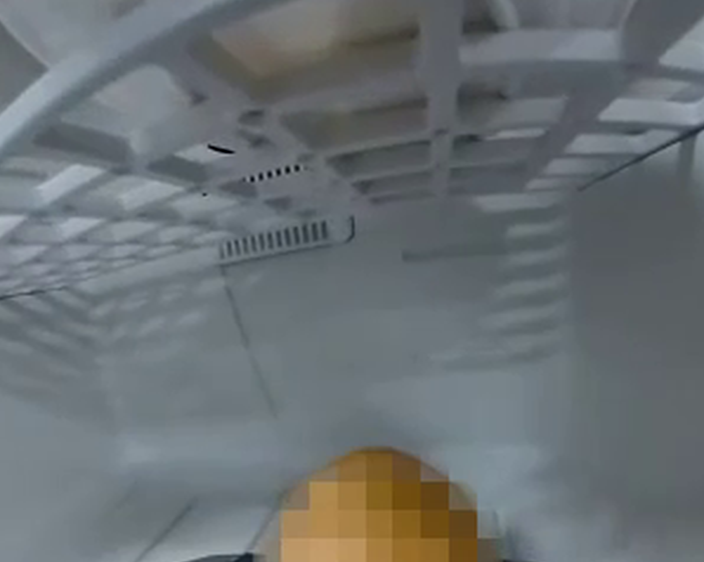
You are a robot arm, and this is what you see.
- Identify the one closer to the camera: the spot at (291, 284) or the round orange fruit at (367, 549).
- the round orange fruit at (367, 549)
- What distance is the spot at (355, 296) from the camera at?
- 199 mm
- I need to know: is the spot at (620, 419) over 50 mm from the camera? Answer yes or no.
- yes
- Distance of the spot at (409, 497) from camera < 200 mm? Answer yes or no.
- yes
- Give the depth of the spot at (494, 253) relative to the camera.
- 179 mm
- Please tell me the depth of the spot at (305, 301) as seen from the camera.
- 207 mm
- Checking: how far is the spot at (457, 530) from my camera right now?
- 74 mm
